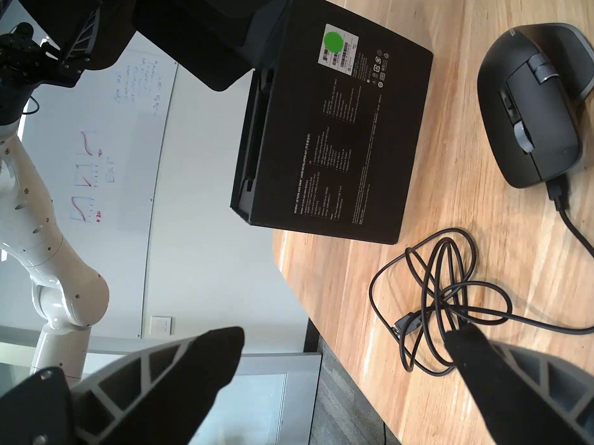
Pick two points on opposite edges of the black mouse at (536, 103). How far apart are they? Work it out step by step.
Physical size ≈ 6.6 cm
Endpoints: (481, 113), (586, 95)
Size in the image = sqrt((586 - 481)^2 + (113 - 95)^2) = 107 px
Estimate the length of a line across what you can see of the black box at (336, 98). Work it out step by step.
Physical size ≈ 20.7 cm
Endpoints: (311, 232), (353, 13)
Size in the image = sqrt((353 - 311)^2 + (232 - 13)^2) = 223 px
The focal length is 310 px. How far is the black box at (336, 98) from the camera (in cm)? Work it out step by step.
Depth = focal length * physical size / size in the image = 310 * 20.7 / 223 = 28.8 cm
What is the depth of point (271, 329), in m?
2.23
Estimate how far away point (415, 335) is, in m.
0.29
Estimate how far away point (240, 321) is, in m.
2.13
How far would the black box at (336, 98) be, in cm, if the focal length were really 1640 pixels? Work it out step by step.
Depth = focal length * physical size / size in the image = 1640 * 20.7 / 223 = 152.2 cm
